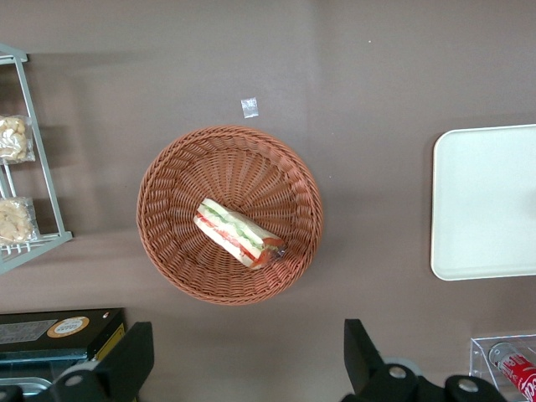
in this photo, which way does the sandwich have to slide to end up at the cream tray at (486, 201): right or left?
right

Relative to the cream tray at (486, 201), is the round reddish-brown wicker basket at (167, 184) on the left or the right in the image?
left

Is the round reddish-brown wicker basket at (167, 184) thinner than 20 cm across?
nope

